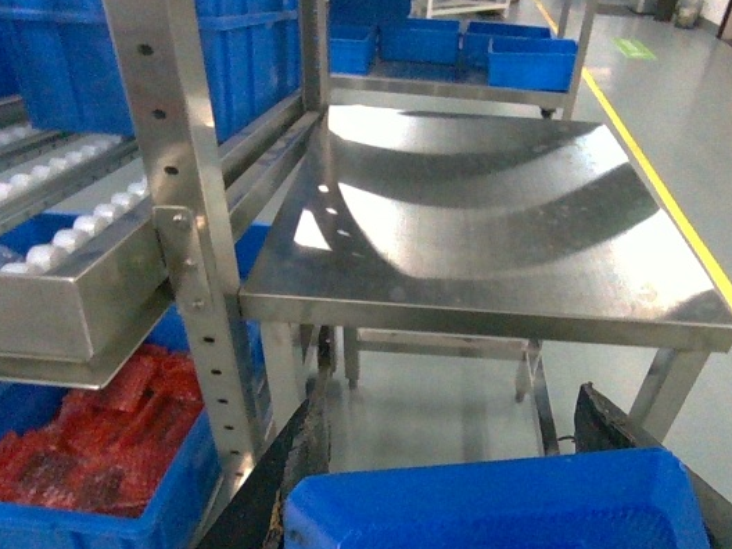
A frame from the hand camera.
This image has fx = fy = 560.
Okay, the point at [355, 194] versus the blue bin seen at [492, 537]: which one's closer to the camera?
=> blue bin seen at [492, 537]
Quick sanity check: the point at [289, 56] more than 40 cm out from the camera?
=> yep
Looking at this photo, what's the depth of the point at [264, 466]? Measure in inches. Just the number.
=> 2.9
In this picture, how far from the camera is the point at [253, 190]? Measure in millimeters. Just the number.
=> 697
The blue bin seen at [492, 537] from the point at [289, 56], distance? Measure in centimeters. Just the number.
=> 113.4
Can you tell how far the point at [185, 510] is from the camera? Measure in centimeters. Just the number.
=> 78.8
